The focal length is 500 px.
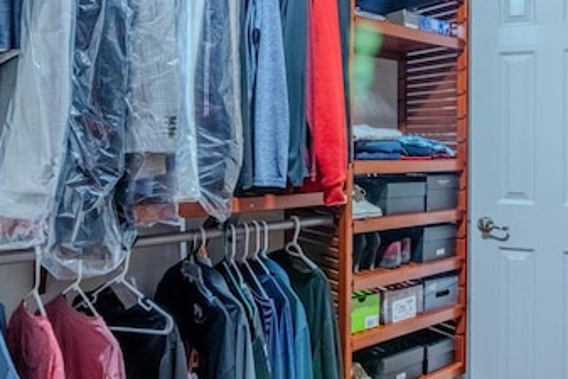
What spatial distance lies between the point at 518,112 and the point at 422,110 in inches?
19.2

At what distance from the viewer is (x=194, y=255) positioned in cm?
156

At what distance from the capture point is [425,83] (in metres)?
2.30

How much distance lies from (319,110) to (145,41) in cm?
52

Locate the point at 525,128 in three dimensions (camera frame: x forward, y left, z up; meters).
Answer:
(1.94, -1.01, 0.25)

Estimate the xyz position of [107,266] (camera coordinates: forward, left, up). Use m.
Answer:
(1.21, 0.39, -0.17)

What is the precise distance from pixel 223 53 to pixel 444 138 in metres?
1.29

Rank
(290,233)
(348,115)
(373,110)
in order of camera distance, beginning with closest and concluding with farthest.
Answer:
(348,115) → (290,233) → (373,110)

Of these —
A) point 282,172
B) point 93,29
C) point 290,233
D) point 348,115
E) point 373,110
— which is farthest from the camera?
point 373,110

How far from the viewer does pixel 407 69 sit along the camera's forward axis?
2.38 metres

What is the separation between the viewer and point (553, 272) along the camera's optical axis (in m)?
1.91

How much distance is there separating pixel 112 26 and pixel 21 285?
0.87 metres

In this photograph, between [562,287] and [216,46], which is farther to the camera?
[562,287]

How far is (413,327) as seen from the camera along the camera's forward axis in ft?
6.42

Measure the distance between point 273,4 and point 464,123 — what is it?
1127 mm

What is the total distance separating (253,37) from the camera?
52.8 inches

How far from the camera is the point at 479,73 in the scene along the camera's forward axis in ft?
6.68

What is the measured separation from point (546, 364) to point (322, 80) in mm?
1502

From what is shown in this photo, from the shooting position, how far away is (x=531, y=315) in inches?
77.7

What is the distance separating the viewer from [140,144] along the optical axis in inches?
45.6

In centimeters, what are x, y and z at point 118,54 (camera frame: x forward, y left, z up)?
(114, 35, 30)

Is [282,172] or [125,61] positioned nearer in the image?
[125,61]

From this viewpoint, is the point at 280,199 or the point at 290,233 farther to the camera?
the point at 290,233
